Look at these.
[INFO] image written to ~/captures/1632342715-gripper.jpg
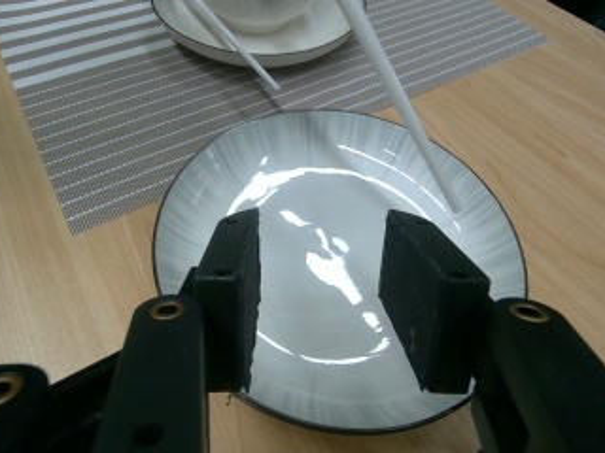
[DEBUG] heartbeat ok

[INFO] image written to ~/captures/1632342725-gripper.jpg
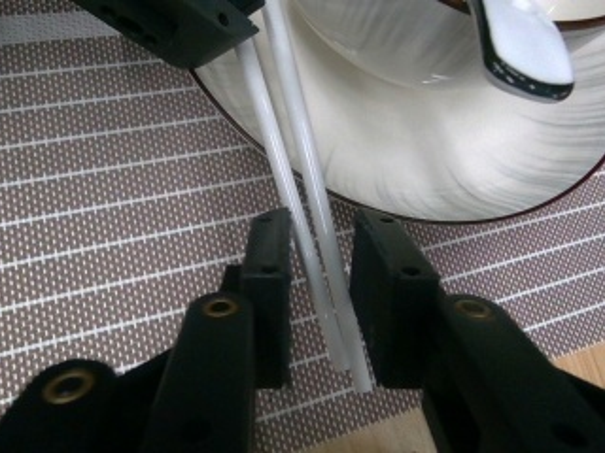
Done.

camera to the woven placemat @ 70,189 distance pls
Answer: Close to 128 millimeters.
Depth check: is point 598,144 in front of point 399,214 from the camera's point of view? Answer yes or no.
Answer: no
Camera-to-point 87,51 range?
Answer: Its depth is about 139 millimeters.
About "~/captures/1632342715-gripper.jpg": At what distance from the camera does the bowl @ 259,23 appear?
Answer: The camera is 321 millimeters from the bowl @ 259,23.
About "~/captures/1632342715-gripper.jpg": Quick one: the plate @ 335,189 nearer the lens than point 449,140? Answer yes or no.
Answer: yes
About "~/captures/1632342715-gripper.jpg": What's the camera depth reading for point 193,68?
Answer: That's 327 millimeters.
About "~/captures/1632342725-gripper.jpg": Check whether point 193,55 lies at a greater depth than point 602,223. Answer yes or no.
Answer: no
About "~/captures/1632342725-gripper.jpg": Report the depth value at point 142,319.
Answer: Somewhere near 124 millimeters.
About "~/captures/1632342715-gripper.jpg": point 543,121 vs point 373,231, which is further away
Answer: That's point 543,121.
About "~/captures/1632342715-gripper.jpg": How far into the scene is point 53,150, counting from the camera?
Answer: Somewhere near 265 millimeters.
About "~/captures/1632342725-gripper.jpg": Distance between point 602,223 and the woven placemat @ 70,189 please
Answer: approx 205 millimeters
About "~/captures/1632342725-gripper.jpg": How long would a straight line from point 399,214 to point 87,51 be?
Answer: Around 120 millimeters.
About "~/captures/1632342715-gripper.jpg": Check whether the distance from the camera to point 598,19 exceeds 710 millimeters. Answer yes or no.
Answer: yes
